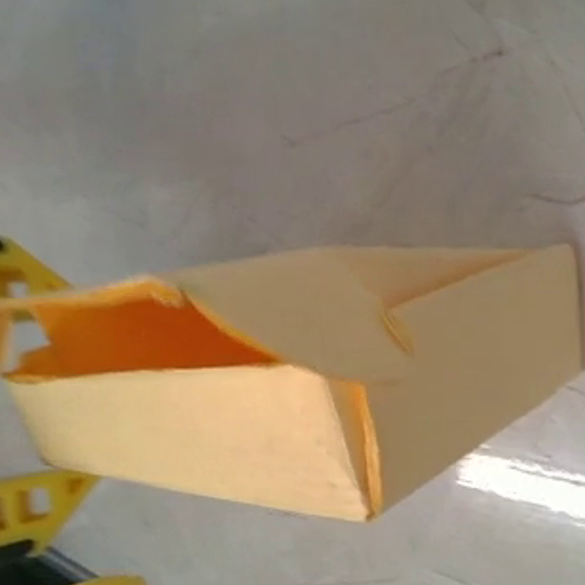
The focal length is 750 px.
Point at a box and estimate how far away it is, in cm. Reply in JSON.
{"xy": [350, 377], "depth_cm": 13.7}
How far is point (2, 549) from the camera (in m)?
0.235
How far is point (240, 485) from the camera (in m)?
0.172
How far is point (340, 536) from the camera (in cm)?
31.4
